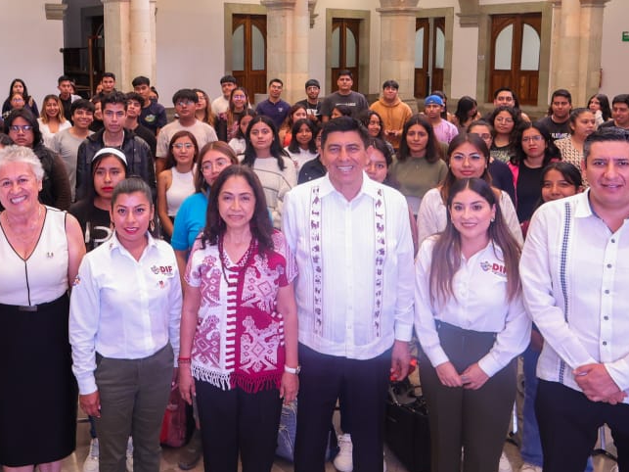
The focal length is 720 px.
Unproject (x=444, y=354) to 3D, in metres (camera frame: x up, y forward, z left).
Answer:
(-0.43, 2.64, -0.46)

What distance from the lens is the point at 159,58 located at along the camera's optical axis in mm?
14530

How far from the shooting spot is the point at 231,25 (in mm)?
15511

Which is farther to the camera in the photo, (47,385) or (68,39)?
(68,39)

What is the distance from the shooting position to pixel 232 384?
259cm

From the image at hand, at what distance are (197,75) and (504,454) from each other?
12977mm

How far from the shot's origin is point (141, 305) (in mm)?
2523

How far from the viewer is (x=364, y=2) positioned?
18.5 meters

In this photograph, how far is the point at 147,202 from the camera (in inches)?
100

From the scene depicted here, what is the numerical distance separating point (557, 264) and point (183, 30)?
13.6 m

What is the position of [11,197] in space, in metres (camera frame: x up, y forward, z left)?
(0.13, 2.42, 1.05)

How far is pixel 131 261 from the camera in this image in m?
2.54

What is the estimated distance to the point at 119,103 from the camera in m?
4.58

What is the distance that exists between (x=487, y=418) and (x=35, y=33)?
41.7 ft

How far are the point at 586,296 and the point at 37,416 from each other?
6.47 ft

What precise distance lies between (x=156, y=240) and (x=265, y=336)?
549 millimetres

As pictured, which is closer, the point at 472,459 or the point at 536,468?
the point at 472,459

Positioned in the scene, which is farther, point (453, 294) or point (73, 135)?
point (73, 135)

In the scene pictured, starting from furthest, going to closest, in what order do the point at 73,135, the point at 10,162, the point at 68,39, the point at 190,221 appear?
the point at 68,39, the point at 73,135, the point at 190,221, the point at 10,162

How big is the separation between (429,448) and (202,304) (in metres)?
1.35

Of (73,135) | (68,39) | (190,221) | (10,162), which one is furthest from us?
(68,39)

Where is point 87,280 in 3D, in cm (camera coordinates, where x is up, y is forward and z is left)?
(-15, 246, 79)

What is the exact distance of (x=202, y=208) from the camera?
3.40 m
